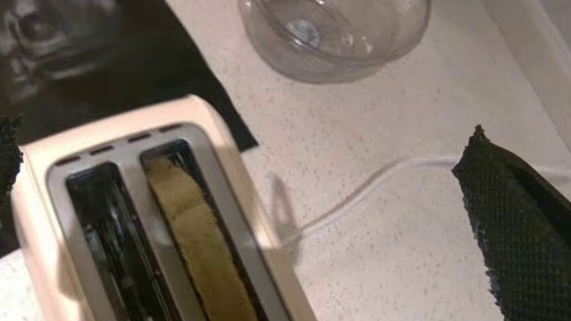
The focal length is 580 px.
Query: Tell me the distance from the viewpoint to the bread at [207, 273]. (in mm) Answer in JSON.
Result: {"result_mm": 234}
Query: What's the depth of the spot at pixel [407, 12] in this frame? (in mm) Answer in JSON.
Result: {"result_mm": 541}
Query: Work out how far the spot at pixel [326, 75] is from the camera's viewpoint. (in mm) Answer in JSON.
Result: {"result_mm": 562}
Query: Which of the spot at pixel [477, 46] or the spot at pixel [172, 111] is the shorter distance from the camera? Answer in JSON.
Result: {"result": "spot at pixel [172, 111]"}
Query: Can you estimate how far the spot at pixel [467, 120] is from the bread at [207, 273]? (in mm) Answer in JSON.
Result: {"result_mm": 457}
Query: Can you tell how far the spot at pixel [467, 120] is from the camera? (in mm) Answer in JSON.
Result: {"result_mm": 629}
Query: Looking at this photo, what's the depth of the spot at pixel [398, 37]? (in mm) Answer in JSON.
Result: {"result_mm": 539}
